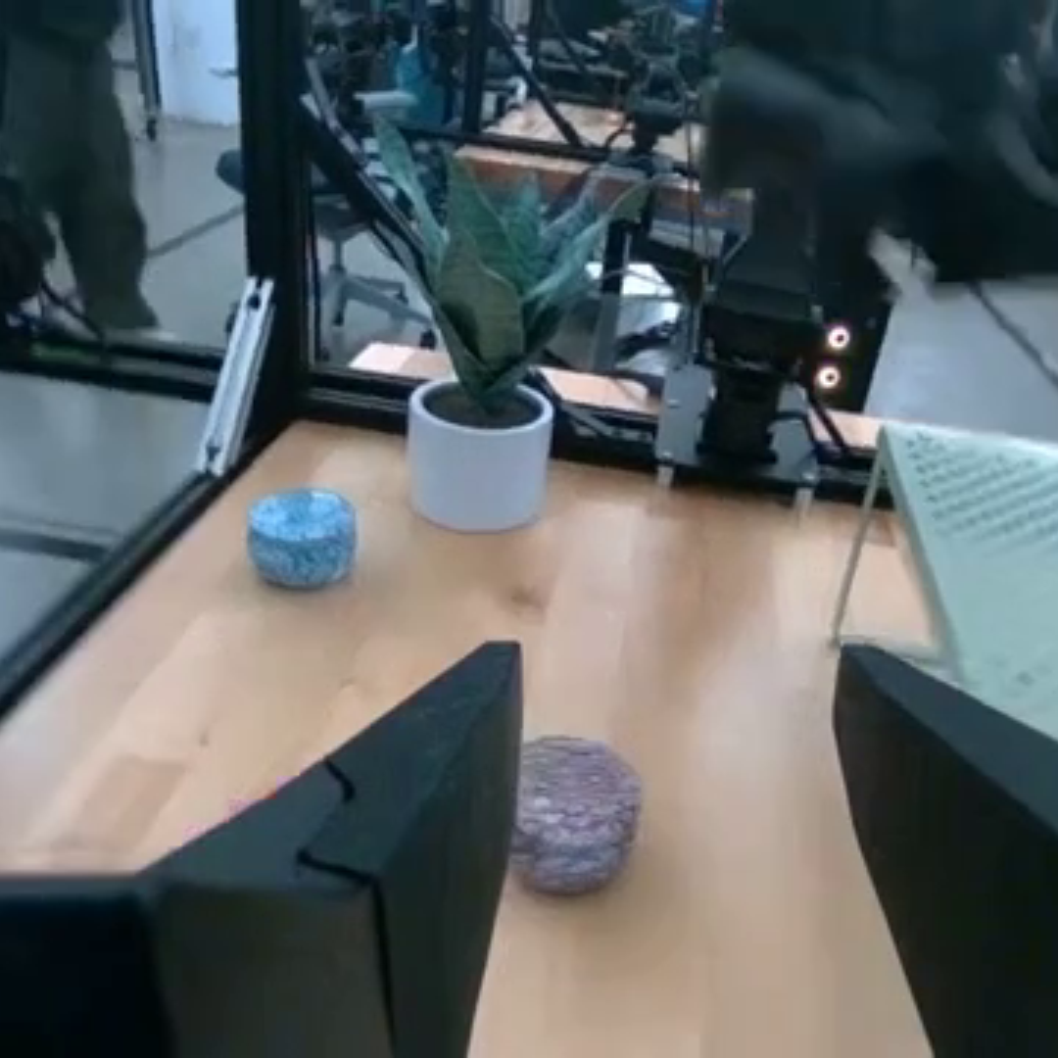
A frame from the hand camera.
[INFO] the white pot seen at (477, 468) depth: 61.1 cm
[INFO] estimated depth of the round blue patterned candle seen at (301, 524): 54.3 cm
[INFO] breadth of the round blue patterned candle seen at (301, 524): 5.8 cm
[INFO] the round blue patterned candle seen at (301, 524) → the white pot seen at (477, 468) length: 12.0 cm
